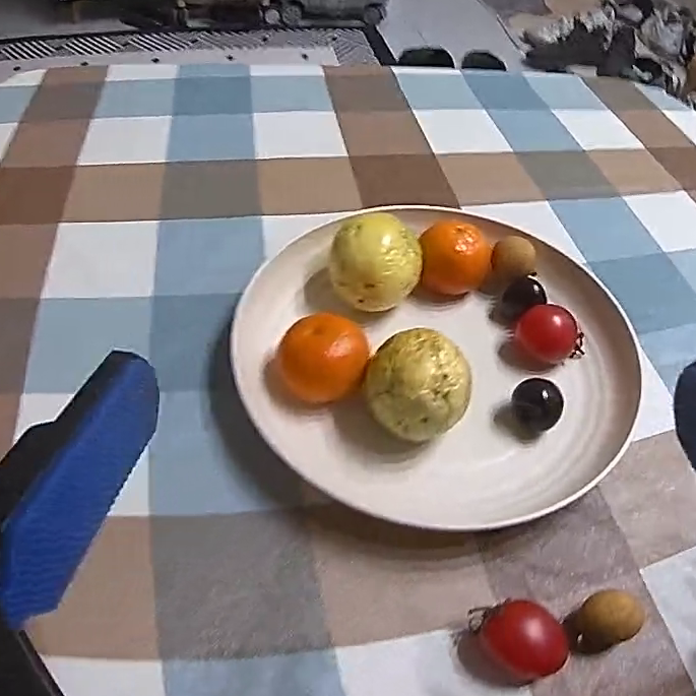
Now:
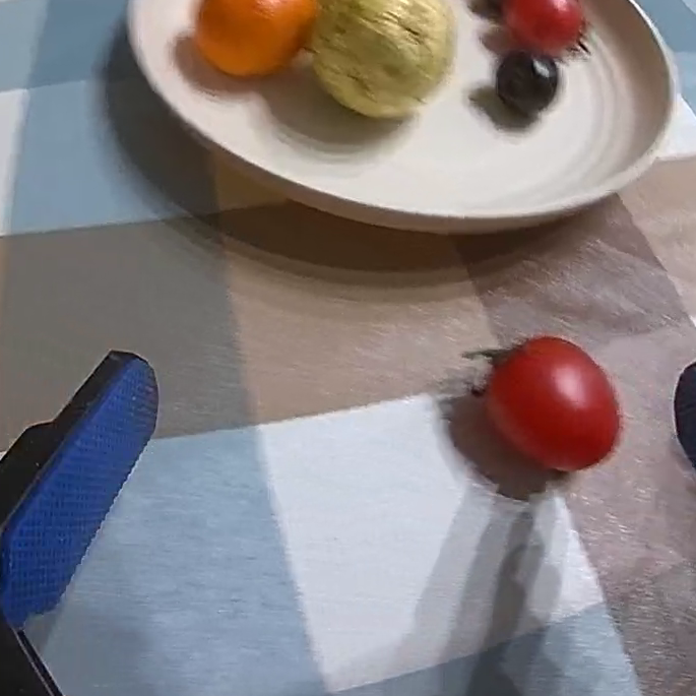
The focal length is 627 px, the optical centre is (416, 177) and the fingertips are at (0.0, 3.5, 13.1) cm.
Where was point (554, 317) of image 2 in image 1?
[536, 577]
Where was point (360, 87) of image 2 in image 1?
[402, 427]
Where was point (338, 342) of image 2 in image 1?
[387, 598]
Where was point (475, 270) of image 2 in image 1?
[482, 546]
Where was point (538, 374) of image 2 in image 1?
[513, 626]
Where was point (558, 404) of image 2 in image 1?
[526, 644]
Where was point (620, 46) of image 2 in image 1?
[608, 349]
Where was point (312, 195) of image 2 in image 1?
[369, 512]
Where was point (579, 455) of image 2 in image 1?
[541, 670]
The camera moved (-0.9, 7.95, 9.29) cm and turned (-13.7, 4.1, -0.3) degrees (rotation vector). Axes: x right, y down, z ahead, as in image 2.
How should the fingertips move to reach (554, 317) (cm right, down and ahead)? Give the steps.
In image 1: (536, 577)
Lens distortion: too large to triangulate
Depth: about 19.9 cm
Right of the camera: about 4.5 cm
Down from the camera: about 4.6 cm
From the fingertips = (right, down, depth) - fingertips = (4.5, 4.6, 19.9) - (0.0, 3.5, 13.1) = (4.5, 1.1, 6.8) cm
Would closing now pinch that exact spot? no
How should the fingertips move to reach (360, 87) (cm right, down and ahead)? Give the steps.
In image 1: (402, 427)
Lens distortion: too large to triangulate
Depth: about 21.0 cm
Right of the camera = (x - centre x) * depth / focal length = (360 - 416) * 21.0 / 627 = -1.9 cm
Down from the camera = (y - centre y) * depth / focal length = (87 - 177) * 21.0 / 627 = -3.0 cm
From the fingertips = (right, down, depth) - fingertips = (-1.9, -3.0, 21.0) - (0.0, 3.5, 13.1) = (-1.9, -6.5, 7.9) cm
Would closing now pinch that exact spot? no
